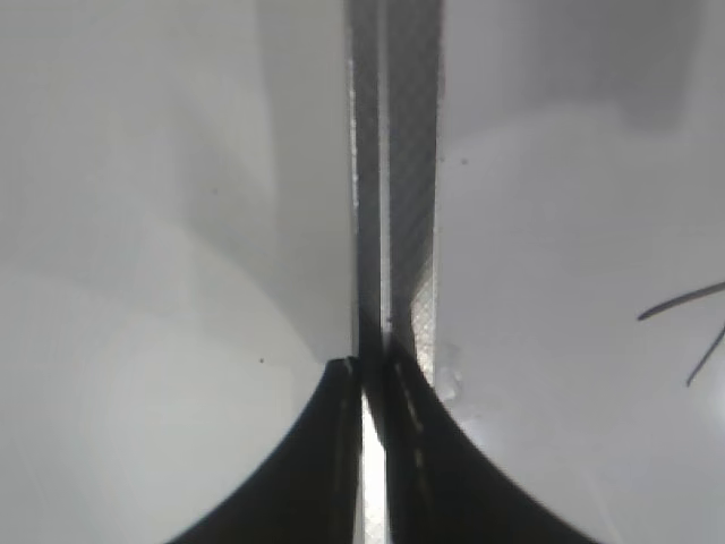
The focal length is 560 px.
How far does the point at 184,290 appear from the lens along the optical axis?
133 mm

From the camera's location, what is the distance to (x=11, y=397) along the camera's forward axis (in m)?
0.142

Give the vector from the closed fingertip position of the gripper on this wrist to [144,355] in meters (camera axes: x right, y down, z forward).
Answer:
(-0.056, -0.010, 0.018)

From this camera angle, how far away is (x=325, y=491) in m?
0.073

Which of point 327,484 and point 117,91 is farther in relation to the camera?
point 117,91

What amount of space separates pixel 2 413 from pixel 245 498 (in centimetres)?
10.8

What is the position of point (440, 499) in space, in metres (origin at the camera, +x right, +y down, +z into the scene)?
(0.010, 0.030, 0.070)

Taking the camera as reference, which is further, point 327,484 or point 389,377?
point 389,377

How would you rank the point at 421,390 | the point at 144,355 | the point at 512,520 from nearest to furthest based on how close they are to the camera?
the point at 512,520 → the point at 421,390 → the point at 144,355

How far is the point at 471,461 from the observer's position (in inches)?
3.15

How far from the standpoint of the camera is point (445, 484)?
2.87 inches

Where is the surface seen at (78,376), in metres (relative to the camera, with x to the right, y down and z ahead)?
(-0.071, 0.031, 0.140)

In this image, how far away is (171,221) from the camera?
0.127 metres

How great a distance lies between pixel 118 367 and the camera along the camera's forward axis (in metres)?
0.139

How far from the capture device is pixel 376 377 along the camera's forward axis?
0.110 metres

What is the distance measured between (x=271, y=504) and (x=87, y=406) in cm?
9.6

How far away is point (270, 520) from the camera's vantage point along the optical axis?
6.5cm

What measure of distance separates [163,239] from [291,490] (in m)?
0.076

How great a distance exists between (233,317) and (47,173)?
0.052 metres

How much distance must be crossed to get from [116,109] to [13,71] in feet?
0.070

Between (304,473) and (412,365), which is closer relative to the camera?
(304,473)

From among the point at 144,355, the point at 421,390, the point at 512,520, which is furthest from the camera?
the point at 144,355

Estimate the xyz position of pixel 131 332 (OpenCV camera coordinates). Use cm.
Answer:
(-5.6, 1.9, 13.6)

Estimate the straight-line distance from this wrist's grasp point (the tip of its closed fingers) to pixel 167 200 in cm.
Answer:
6.7

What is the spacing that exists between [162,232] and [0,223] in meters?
0.035
